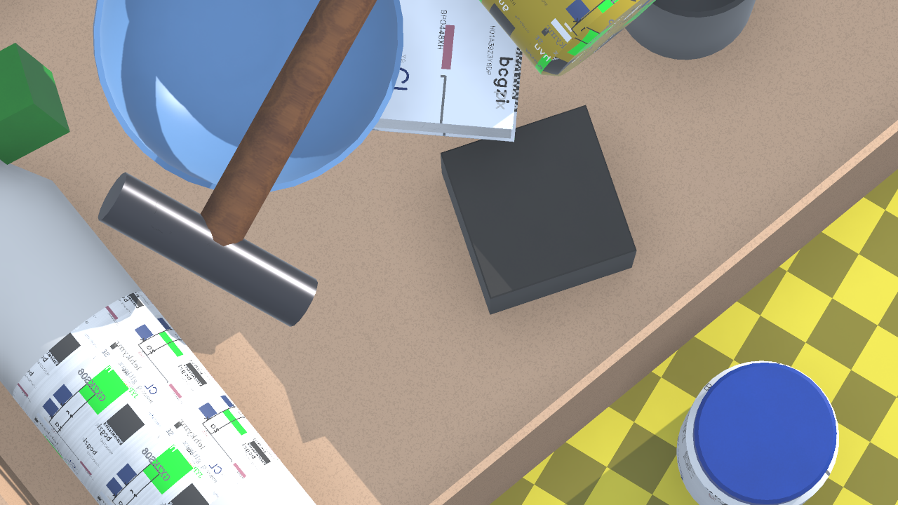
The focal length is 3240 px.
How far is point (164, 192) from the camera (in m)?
1.771
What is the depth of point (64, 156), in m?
1.775
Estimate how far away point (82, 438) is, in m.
1.672
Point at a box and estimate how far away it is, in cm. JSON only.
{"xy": [538, 210], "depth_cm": 170.7}
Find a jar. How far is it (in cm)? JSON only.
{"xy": [758, 438], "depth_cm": 164.2}
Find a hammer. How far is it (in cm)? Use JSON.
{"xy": [247, 180], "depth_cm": 158.0}
